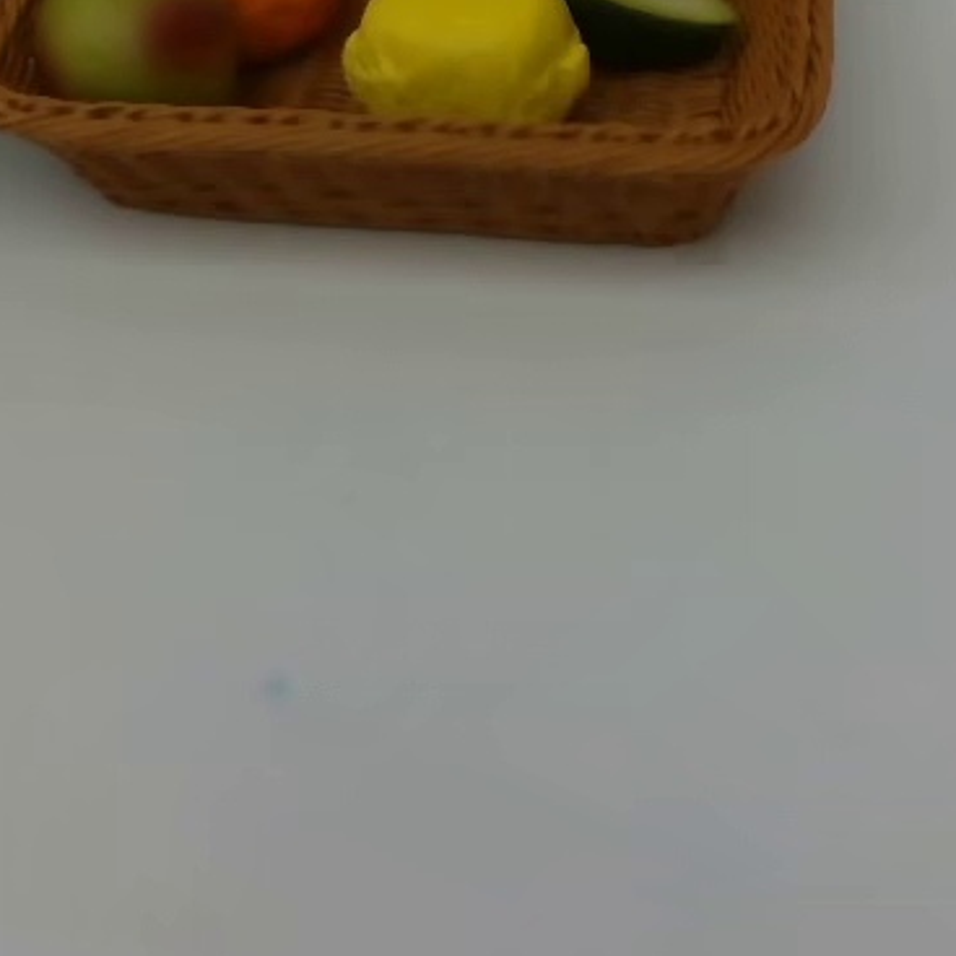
Measured at the fingertips, my distance to the lemon is 0.44 m.
The forward offset of the orange-tan basket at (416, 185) from the gripper's fingertips along the gripper's pointing direction is 0.42 m.
The orange-tan basket lies to the gripper's left.
